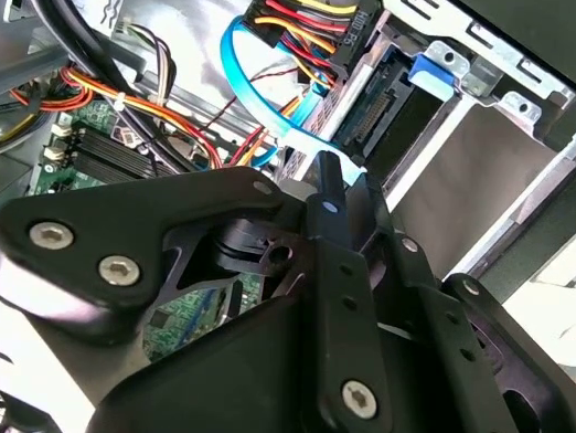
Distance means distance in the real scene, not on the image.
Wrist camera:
the spot at x=195, y=136 to the spot at x=83, y=352 straight line: 0.196 m
farther from lens, the spot at x=18, y=370 or the spot at x=24, y=188: the spot at x=24, y=188
the spot at x=195, y=136 range from camera: 0.252 m
the spot at x=520, y=373 depth estimate: 0.097 m
range the spot at x=520, y=373 to the spot at x=50, y=395: 0.095 m
the spot at x=50, y=395 camera distance: 0.070 m
the spot at x=83, y=352 z-depth: 0.069 m
